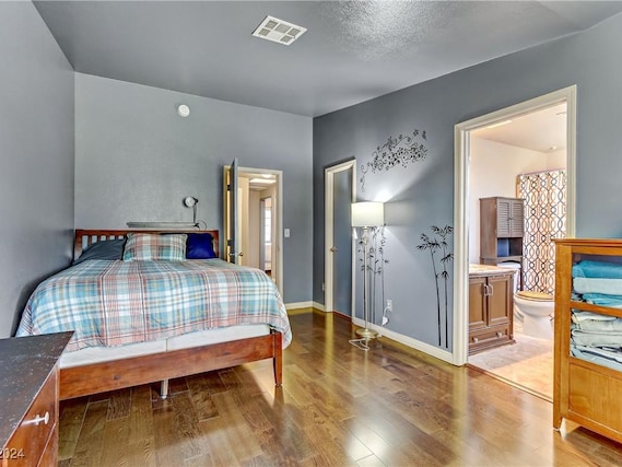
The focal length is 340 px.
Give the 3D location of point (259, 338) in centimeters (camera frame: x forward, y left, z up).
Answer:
(250, 38, -78)

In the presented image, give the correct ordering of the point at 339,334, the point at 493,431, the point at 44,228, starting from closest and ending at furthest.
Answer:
the point at 493,431 → the point at 44,228 → the point at 339,334

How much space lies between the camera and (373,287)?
12.9 feet

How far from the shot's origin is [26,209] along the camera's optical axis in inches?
89.3

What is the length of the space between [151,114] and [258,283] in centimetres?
265

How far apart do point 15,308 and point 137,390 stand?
96 centimetres

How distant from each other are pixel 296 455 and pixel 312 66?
3.05 m

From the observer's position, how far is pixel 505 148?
499 centimetres

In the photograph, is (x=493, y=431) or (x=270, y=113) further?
(x=270, y=113)

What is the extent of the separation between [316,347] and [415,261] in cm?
131

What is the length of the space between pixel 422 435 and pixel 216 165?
3585 millimetres

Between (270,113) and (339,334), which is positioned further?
(270,113)

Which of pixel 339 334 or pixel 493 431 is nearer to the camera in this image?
pixel 493 431

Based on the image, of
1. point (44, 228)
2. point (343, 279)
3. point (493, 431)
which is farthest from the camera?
point (343, 279)

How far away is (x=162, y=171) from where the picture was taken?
3952 mm

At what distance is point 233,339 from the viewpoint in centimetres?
242

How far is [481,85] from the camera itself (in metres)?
2.83

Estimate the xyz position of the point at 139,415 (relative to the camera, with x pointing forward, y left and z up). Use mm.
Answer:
(2150, 1088, -1151)

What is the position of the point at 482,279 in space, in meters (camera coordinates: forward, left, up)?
(3.31, -1.68, -0.45)

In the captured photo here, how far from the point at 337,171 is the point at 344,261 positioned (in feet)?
4.02

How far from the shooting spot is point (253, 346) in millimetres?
2473

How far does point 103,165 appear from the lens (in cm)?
366

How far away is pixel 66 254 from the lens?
3.25 metres
